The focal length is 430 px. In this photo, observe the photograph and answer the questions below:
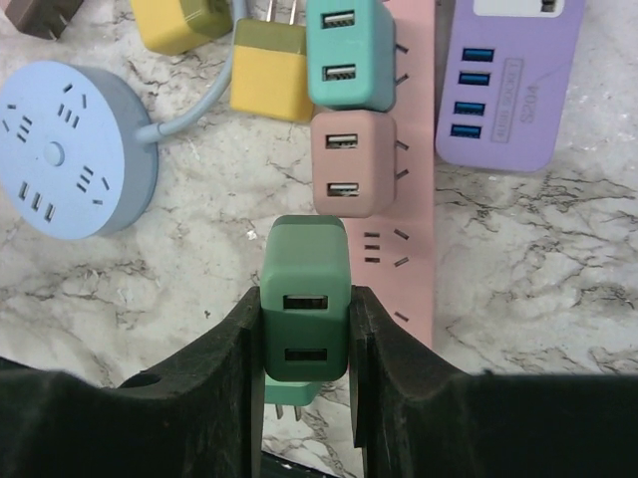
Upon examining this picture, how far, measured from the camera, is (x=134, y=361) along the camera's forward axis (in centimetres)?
32.0

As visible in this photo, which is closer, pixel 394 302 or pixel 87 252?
pixel 394 302

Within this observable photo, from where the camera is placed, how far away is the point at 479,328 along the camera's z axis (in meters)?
0.230

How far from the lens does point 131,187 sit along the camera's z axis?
26.1 centimetres

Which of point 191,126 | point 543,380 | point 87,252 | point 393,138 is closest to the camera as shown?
point 543,380

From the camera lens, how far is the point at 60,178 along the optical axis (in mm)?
269

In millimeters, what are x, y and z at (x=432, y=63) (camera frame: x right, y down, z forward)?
(49, -77, 186)

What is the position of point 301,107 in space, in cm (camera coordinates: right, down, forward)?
(-0.9, -6.6, 21.6)

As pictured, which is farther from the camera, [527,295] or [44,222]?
[44,222]

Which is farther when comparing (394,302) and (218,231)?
(218,231)

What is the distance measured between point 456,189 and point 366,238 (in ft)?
0.177

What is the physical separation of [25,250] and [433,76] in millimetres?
322

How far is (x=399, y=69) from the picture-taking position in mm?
191

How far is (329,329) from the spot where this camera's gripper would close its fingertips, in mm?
26

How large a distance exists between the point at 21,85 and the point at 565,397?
323 millimetres

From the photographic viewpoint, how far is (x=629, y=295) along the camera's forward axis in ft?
0.664

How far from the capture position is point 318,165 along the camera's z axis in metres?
0.165

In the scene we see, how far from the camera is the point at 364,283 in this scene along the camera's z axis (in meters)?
0.217

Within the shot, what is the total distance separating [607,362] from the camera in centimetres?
21.2

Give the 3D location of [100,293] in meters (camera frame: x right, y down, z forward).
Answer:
(-0.159, 0.040, 0.318)

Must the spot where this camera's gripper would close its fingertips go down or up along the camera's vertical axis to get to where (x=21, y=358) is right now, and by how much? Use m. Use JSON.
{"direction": "down", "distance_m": 0.080}

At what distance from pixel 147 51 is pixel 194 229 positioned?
0.112 m

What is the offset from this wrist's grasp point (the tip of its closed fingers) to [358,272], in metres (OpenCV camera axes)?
(0.022, -0.003, 0.068)

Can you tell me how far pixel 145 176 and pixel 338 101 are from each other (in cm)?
15.9

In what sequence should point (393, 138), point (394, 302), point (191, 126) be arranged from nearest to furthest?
1. point (393, 138)
2. point (394, 302)
3. point (191, 126)

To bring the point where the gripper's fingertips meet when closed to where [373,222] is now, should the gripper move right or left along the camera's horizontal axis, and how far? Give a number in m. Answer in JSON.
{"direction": "right", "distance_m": 0.029}

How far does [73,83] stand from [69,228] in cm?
8.8
